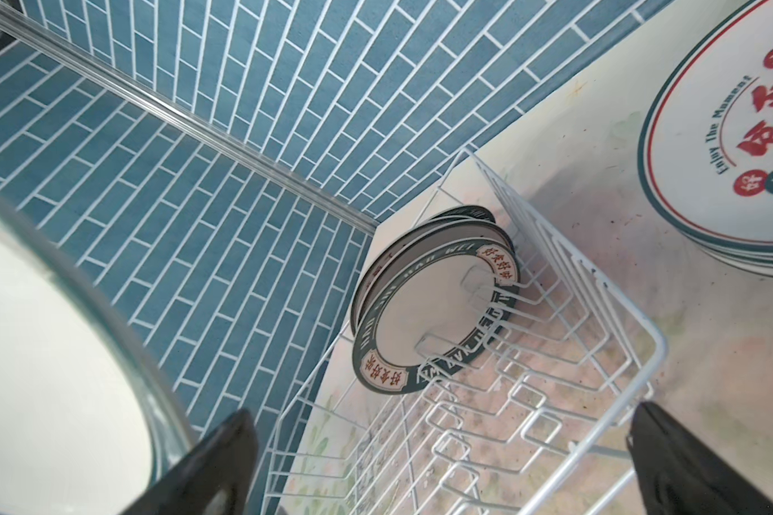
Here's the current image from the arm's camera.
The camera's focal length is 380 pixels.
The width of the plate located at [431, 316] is 179 millimetres.
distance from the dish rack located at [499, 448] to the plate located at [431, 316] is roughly 127 millimetres
